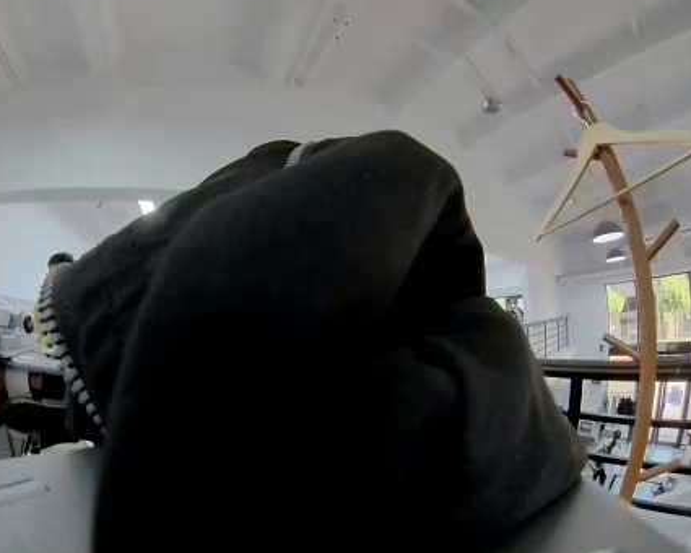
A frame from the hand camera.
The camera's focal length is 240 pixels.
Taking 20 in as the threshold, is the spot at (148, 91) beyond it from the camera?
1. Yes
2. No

1.

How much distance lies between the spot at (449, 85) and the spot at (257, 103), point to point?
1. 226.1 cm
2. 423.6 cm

1.

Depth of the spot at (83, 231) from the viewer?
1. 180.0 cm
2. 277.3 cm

2.

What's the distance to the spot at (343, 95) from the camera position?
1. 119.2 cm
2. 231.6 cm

2.

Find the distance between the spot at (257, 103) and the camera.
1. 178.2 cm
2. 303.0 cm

1.

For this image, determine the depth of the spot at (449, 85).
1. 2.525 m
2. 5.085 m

1.

